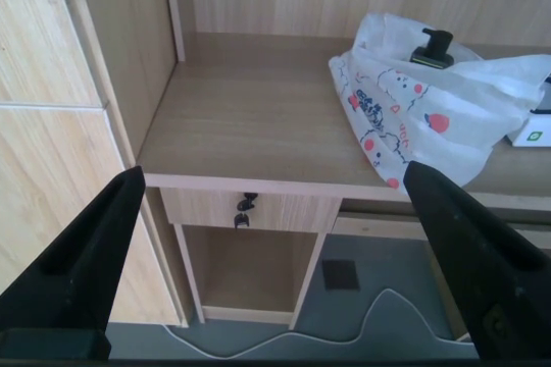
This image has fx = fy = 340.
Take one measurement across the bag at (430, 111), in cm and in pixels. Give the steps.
Actual span ~ 24.1 cm
Endpoints: (336, 88), (510, 132)
Apparent span = sqrt((510 - 336)**2 + (132 - 88)**2) = 179 px
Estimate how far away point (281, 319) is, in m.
0.954
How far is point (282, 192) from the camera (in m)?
0.480
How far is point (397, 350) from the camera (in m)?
0.967
